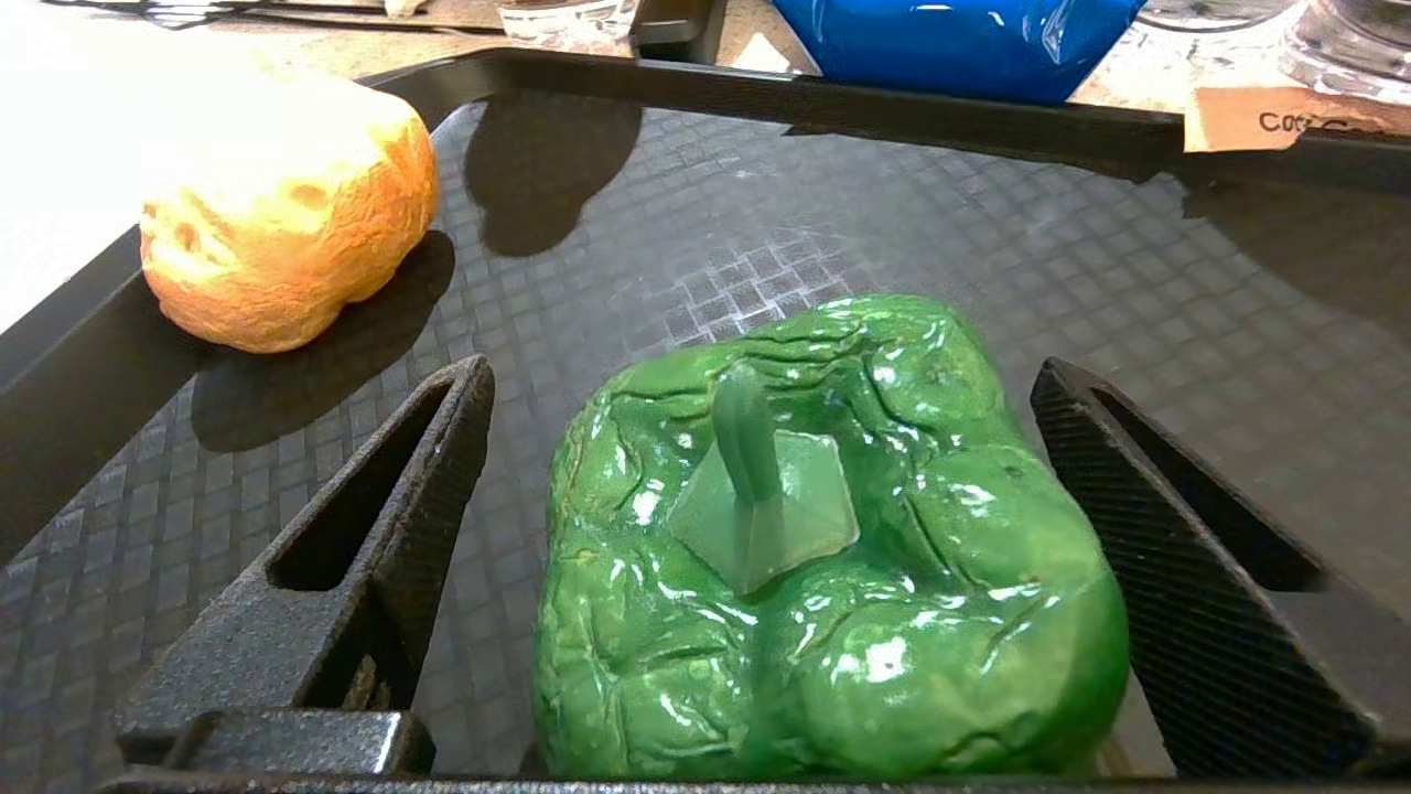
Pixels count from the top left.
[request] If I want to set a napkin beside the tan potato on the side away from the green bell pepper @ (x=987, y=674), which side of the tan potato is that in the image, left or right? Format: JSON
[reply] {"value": "left"}
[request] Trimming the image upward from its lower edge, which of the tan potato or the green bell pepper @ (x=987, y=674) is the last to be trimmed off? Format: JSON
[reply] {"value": "the tan potato"}
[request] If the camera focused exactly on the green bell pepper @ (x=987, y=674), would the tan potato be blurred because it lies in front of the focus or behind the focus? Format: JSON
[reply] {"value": "behind the focus"}
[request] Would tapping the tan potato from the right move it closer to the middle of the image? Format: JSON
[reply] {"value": "no"}
